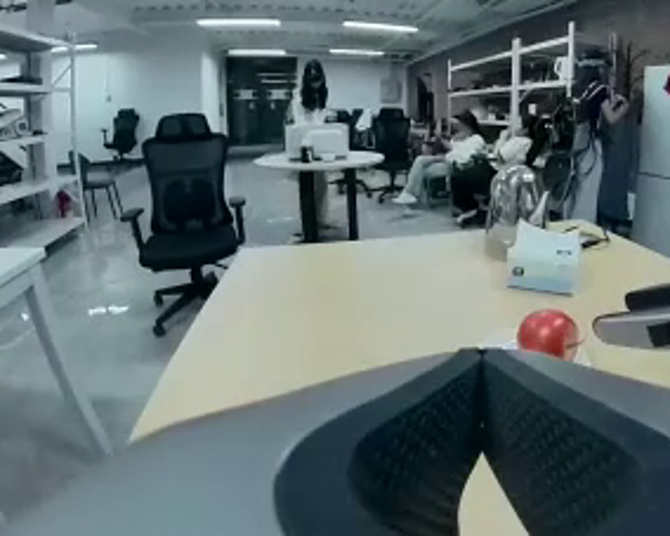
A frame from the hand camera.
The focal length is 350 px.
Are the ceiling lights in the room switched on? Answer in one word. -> Yes
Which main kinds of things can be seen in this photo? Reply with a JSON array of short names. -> ["apple", "tissue box", "tables", "office chairs", "shelves", "people", "ceiling lights", "gripper"]
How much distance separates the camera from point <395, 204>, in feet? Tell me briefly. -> Close to 13.3 feet.
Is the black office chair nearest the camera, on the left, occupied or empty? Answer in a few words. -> It is empty
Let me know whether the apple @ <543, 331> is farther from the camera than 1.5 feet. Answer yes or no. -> no
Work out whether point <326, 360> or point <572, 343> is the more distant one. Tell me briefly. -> My answer is point <326, 360>.
